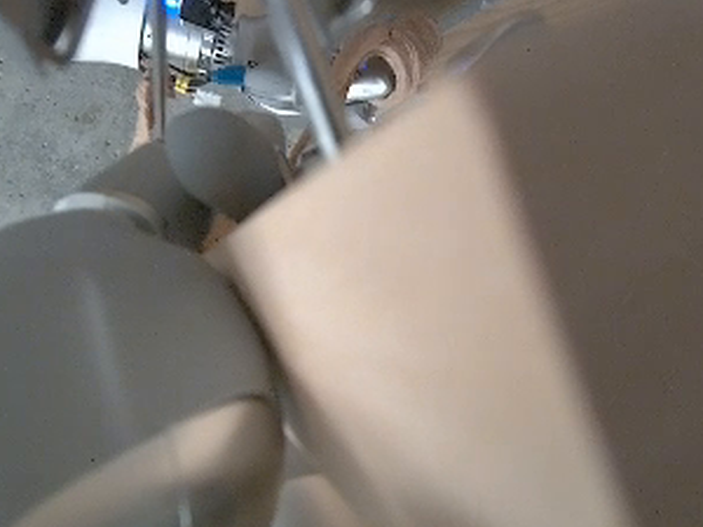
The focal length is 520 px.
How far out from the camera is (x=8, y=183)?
719mm

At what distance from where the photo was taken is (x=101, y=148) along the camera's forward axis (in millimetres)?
769

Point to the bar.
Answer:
(554, 347)

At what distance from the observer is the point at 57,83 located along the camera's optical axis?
2.424 feet

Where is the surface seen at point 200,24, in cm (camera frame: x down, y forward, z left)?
(-17.7, 41.2, 12.1)

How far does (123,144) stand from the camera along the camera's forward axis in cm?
78.3

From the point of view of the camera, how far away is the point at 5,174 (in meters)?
0.717

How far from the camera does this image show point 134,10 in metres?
0.404

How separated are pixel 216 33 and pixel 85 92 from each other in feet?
1.442

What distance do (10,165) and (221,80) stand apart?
46.4 cm

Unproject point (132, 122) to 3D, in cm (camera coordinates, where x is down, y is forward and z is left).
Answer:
(-19.8, 78.6, 33.4)

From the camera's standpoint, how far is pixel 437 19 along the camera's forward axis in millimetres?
585

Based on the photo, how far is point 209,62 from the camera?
1.391 feet
